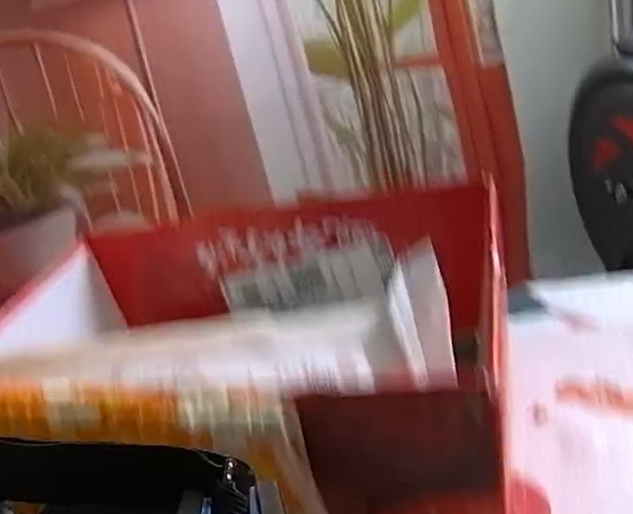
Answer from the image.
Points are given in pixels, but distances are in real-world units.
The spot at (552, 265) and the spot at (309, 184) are 74 centimetres apart.
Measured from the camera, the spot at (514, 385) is 48 centimetres away.
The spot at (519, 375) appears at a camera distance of 49 centimetres.
